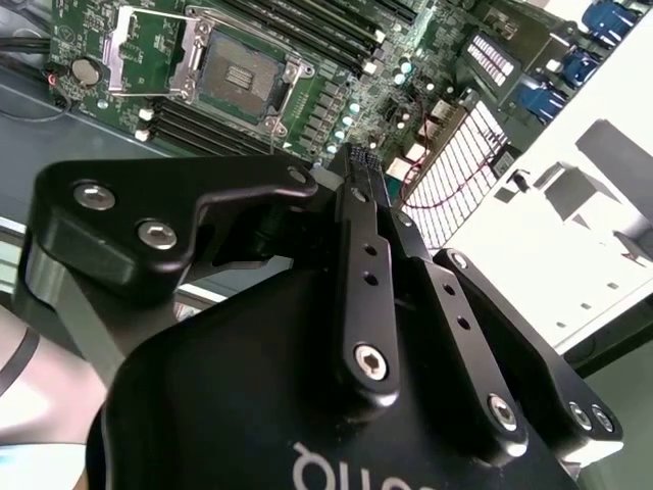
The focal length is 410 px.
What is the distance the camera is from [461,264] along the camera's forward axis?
126 mm

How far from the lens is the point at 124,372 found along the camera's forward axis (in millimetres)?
60

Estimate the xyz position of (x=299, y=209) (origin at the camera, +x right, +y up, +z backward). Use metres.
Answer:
(-0.007, 0.010, -0.116)

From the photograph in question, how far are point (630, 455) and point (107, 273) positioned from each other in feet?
7.306

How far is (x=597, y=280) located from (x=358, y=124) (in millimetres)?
346

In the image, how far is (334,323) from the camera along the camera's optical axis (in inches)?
2.91

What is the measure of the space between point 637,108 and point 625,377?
6.136ft

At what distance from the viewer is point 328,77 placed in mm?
317

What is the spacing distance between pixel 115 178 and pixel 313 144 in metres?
0.283

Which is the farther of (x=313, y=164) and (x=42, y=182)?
(x=313, y=164)

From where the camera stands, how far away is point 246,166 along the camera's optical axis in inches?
4.23

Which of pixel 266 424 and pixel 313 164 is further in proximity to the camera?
pixel 313 164

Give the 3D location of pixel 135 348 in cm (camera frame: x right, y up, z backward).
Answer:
(-3.1, -1.7, -6.6)

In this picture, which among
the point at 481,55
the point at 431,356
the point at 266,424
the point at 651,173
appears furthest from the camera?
the point at 651,173

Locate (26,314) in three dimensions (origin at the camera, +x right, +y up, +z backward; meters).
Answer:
(-0.063, -0.015, -0.084)

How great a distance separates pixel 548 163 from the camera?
193mm

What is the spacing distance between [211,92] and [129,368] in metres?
0.309

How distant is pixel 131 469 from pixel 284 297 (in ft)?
0.138

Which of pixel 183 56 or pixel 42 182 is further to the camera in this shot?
pixel 183 56

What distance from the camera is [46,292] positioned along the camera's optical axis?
0.254ft

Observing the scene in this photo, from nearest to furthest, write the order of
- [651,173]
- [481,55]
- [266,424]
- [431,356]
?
[266,424], [431,356], [481,55], [651,173]

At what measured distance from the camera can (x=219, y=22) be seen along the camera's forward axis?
295 millimetres

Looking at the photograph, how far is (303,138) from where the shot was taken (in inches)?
13.65
